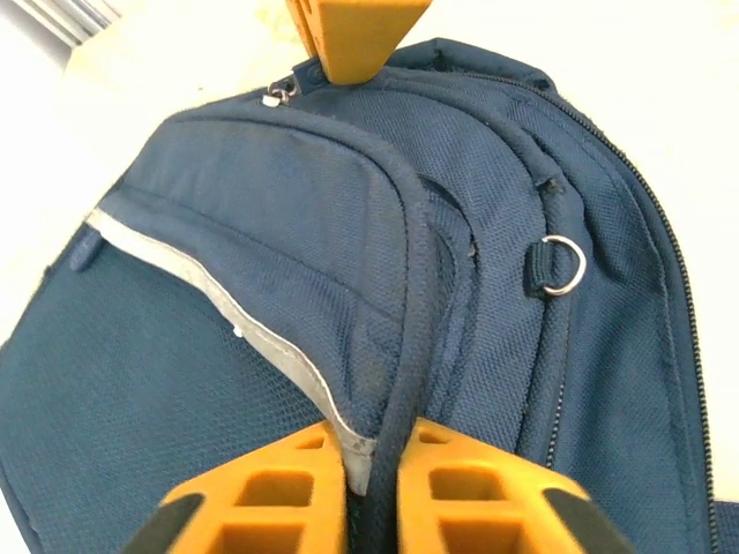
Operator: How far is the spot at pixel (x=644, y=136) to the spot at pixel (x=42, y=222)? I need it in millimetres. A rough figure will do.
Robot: 513
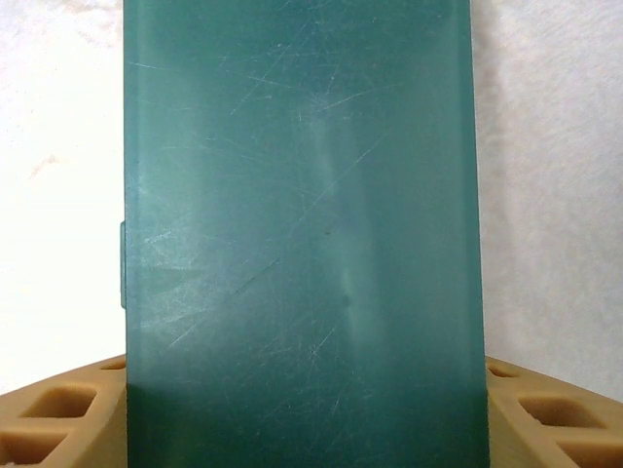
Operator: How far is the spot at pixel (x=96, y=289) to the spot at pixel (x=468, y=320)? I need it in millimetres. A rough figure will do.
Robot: 96
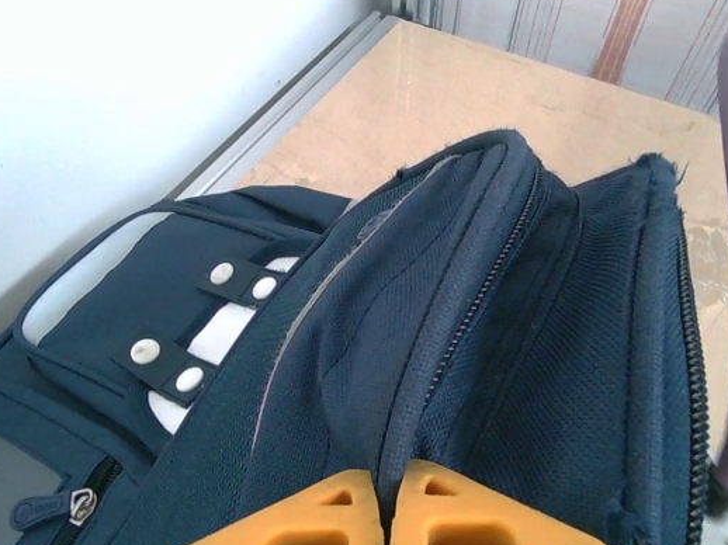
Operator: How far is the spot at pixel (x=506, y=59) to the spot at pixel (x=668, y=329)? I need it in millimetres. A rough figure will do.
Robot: 560
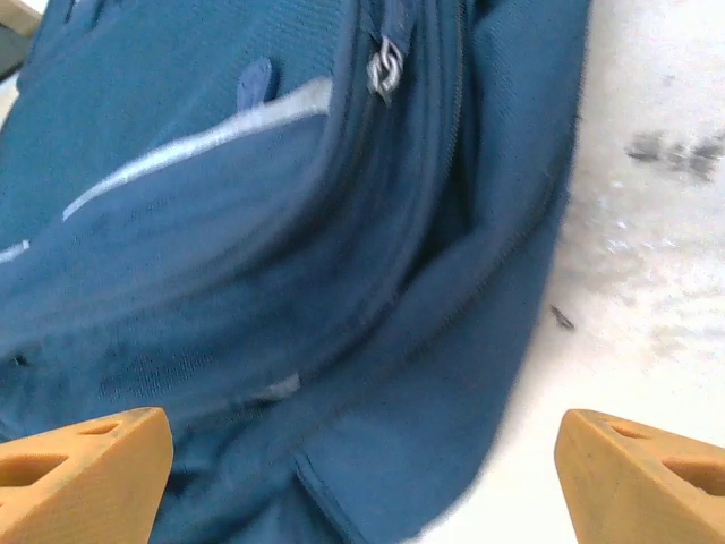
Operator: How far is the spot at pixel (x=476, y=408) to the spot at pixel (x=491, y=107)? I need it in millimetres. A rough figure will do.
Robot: 97
